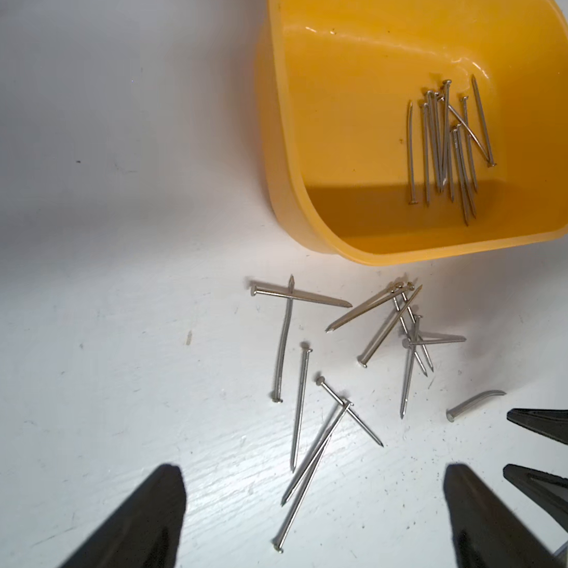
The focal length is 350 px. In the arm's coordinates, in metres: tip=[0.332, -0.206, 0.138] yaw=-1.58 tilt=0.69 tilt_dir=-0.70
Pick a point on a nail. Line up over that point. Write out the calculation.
Nail: at (480, 397)
Going straight down, the gripper lands at: (219, 382)
Offset right in the picture ≈ 0.223 m
Offset up in the picture ≈ -0.036 m
Picture right, in the arm's axes = (cos(yaw), sin(yaw)) = (cos(-1.58), sin(-1.58)) = (-0.009, -1.000)
Picture up, in the arm's axes = (-sin(yaw), cos(yaw)) = (1.000, -0.009)
Move = offset right × picture right + offset up × picture up = 0.223 × (-0.009, -1.000) + (-0.036) × (1.000, -0.009) = (-0.038, -0.223) m
New position = tip + move = (0.332, -0.206) + (-0.038, -0.223) = (0.294, -0.429) m
Length of the move = √((-0.038)² + (-0.223)²) = 0.226 m
Lined up before moving (within 0.02 m)? 0.226 ≥ 0.02, so no
